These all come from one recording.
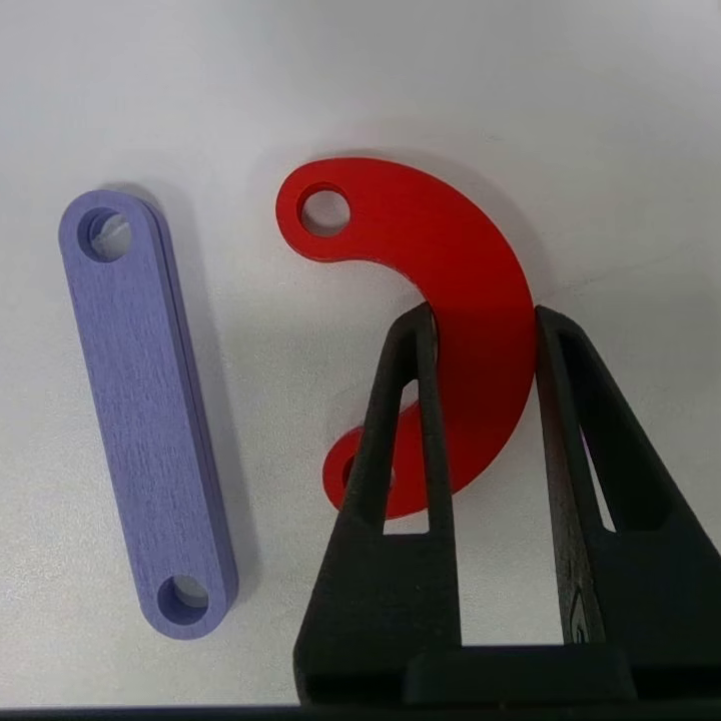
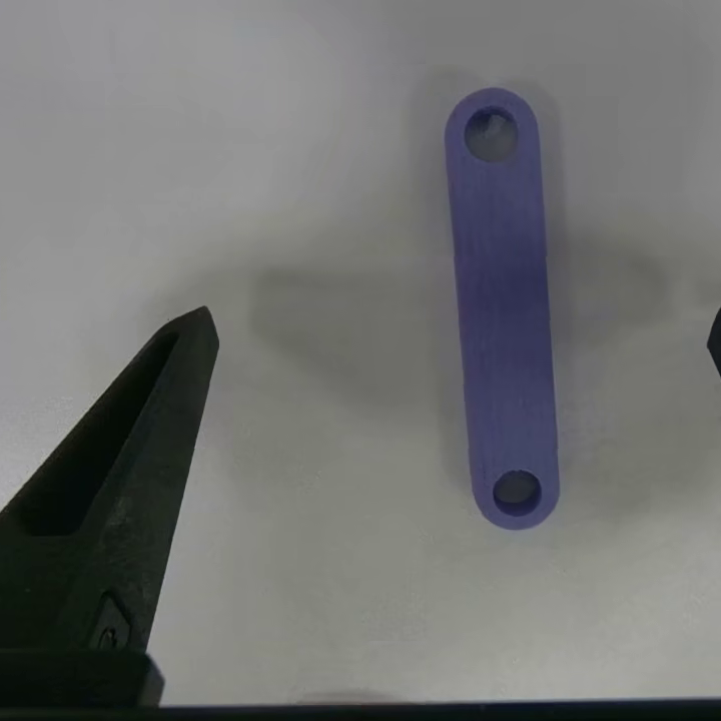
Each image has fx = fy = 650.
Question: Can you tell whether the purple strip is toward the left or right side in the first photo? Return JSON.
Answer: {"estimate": "left"}

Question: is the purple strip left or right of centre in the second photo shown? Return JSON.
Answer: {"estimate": "right"}

